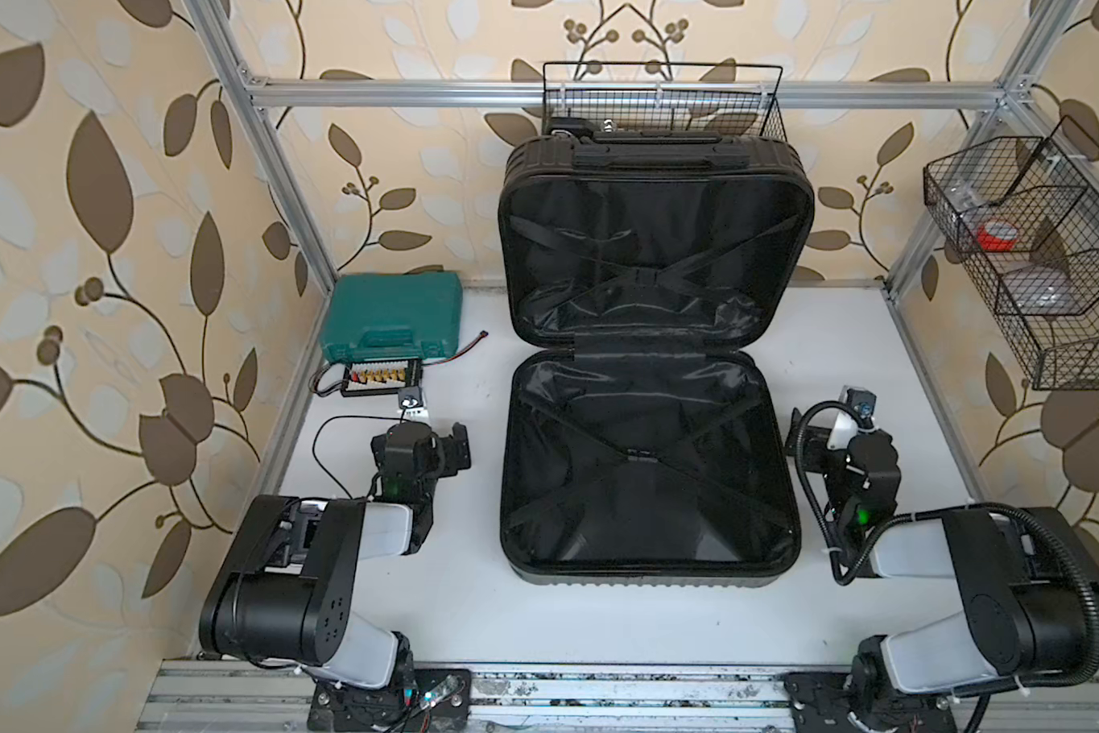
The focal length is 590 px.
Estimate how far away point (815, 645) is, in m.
0.810
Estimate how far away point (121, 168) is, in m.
0.722
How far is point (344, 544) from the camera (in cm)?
48.3
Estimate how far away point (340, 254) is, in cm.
122.9
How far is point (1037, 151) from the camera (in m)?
0.845
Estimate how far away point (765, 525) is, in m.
0.887
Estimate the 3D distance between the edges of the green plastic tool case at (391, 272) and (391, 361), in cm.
20.5
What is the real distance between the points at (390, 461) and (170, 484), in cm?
33.0
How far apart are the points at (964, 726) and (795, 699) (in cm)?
19.1
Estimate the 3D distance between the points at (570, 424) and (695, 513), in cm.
23.1
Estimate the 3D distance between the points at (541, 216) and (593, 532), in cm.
48.6
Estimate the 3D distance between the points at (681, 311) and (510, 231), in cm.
37.8
